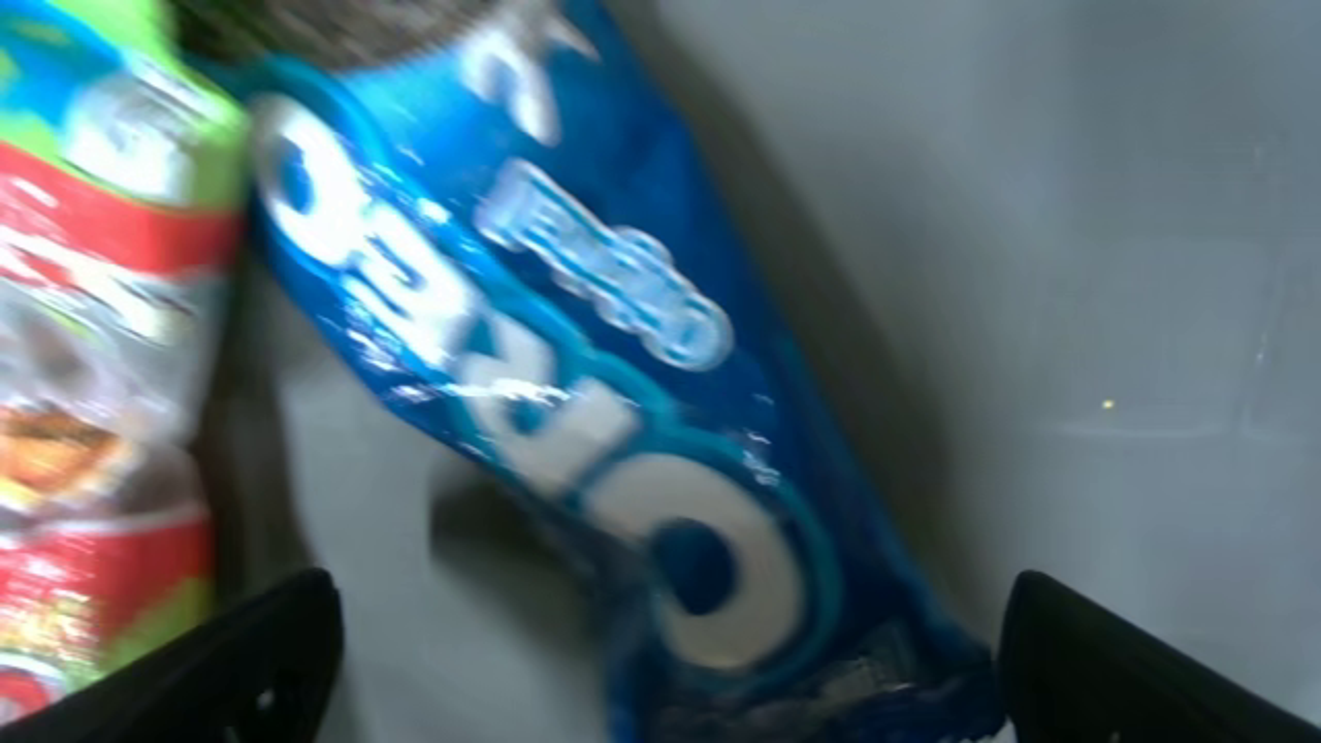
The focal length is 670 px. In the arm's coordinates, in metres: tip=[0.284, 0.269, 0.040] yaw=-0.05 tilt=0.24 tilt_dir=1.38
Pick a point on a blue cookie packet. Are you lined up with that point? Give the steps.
Blue cookie packet: at (510, 261)
Spot straight below the gripper: (656, 610)
Gap right in the image: about -0.017 m
Gap up in the image: about 0.048 m
Image right, in the arm's axes = (cos(yaw), sin(yaw)) = (cos(-0.05), sin(-0.05)) = (0.999, -0.050)
Image up, in the arm's axes = (-sin(yaw), cos(yaw)) = (0.050, 0.999)
Move = gap right * image right + gap up * image up = -0.017 * (0.999, -0.050) + 0.048 * (0.050, 0.999) = (-0.015, 0.049) m
New position = tip + move = (0.284, 0.269) + (-0.015, 0.049) = (0.269, 0.318) m
Length of the move = sqrt((-0.015)^2 + 0.049^2) = 0.051 m
Lined up (within 0.02 m)? 0.051 >= 0.02, so no
